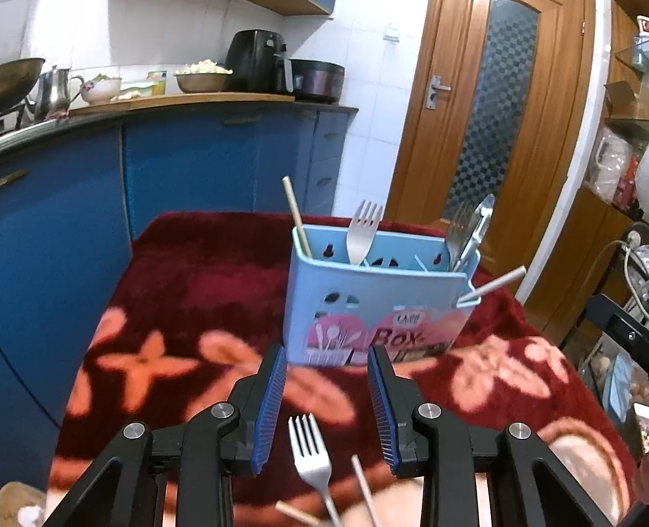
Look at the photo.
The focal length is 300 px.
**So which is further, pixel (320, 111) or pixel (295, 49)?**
pixel (295, 49)

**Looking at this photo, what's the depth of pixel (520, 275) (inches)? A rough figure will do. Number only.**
10

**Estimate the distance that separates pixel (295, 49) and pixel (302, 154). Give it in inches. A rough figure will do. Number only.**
31

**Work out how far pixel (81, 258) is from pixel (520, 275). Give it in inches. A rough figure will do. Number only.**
27

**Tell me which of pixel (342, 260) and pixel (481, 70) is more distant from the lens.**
pixel (481, 70)

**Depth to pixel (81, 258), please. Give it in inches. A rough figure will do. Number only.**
18

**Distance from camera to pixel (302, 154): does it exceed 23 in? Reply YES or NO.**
YES

